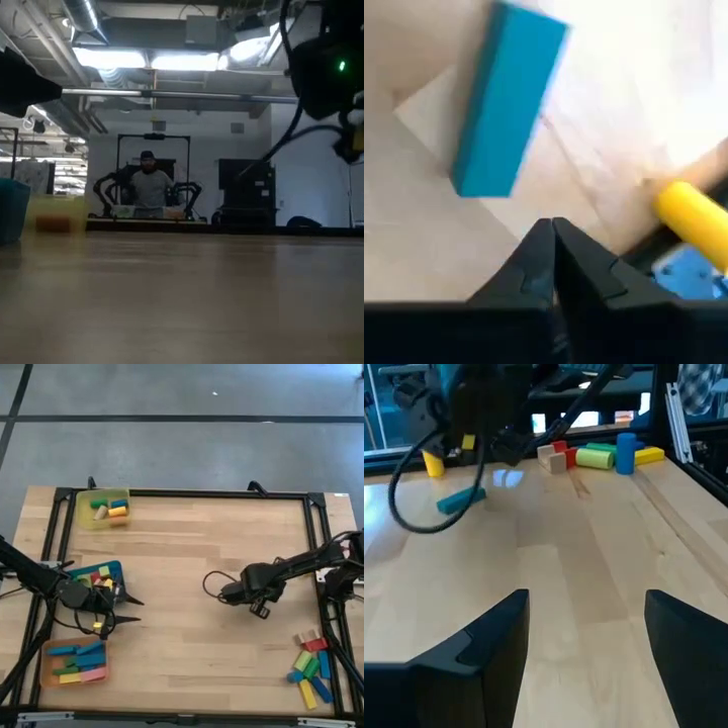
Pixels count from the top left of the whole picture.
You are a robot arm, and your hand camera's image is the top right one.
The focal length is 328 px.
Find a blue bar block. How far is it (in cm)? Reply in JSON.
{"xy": [507, 96], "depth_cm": 12.2}
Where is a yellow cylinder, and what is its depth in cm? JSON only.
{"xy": [708, 231], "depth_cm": 19.0}
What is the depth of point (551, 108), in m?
0.147
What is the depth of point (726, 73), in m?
0.182
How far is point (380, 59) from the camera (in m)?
0.108
